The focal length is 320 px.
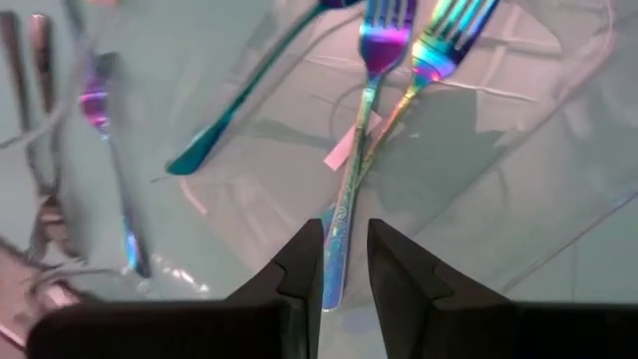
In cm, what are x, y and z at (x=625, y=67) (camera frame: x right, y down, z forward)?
(12.8, -4.6, 13.3)

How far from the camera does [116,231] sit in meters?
0.26

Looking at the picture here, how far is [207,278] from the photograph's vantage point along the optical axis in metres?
0.24

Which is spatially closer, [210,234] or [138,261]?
[210,234]

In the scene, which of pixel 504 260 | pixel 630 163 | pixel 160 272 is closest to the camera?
pixel 630 163

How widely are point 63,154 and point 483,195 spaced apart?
31.2 centimetres

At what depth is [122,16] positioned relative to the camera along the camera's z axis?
0.22m

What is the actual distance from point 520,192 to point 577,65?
6.0cm

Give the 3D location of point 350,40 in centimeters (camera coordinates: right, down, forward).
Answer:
(1.8, -7.3, 16.9)

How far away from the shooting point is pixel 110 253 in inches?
10.57

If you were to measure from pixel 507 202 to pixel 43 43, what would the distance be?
33.9 cm

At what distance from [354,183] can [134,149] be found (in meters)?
0.17

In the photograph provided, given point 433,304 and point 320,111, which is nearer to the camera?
point 433,304

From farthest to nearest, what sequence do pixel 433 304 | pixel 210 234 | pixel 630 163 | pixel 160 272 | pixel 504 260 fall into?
pixel 160 272 > pixel 210 234 > pixel 504 260 > pixel 630 163 > pixel 433 304

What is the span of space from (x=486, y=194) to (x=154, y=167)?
217 mm

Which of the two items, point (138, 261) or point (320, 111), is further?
point (138, 261)

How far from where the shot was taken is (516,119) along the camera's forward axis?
0.15m

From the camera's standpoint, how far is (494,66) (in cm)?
14.9

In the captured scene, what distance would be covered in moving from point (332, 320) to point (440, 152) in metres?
0.12

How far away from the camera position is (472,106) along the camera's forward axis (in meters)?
0.16

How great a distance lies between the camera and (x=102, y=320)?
3.4 cm

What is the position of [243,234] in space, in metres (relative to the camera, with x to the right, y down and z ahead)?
(-0.049, 0.037, 0.218)

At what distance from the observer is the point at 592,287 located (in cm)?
15.3
